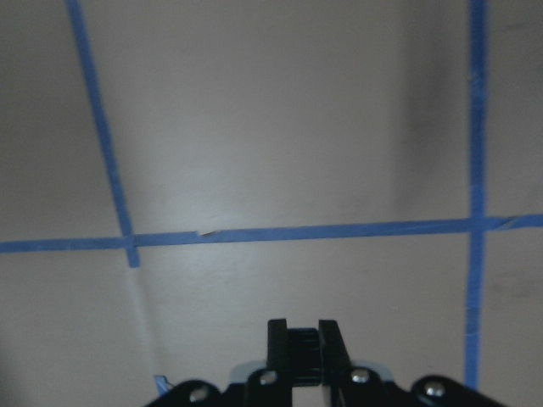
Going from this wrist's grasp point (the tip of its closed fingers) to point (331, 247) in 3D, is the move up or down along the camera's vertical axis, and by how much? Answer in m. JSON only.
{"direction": "up", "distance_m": 0.027}

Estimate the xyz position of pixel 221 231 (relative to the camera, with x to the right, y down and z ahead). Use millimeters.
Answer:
(-38, 21, 288)

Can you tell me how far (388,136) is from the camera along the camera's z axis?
0.25 meters

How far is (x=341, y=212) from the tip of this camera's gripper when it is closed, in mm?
127

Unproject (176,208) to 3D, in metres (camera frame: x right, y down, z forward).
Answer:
(-0.070, 0.003, 0.287)

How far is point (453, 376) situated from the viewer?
0.30 meters

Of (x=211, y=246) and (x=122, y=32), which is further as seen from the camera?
(x=211, y=246)

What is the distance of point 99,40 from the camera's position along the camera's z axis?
0.848 feet

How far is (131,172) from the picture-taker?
0.28 m

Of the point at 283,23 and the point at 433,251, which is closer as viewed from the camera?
the point at 283,23

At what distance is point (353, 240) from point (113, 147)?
182 millimetres

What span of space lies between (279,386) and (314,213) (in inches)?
6.77

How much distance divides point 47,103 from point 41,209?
0.08 m

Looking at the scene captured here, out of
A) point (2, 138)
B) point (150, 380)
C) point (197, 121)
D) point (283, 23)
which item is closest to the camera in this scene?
point (283, 23)

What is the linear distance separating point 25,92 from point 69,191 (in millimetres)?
74

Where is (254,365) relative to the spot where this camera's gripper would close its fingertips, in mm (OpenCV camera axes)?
(-27, 73, 159)

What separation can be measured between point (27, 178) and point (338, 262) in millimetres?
240

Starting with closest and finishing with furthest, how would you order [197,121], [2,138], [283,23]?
[283,23]
[197,121]
[2,138]

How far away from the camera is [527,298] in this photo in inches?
10.70

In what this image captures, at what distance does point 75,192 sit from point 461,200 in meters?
0.27

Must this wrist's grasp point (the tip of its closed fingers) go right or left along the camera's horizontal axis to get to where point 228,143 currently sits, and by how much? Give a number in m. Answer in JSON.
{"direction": "left", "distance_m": 0.042}

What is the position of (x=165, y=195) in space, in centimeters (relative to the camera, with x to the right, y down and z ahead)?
(-7.8, -0.6, 28.5)

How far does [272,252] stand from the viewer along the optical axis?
28.7cm

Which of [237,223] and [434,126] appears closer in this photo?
[434,126]

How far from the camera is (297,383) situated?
14.3 centimetres

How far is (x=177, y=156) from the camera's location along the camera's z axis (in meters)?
0.28

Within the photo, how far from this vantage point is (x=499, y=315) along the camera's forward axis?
0.28 metres
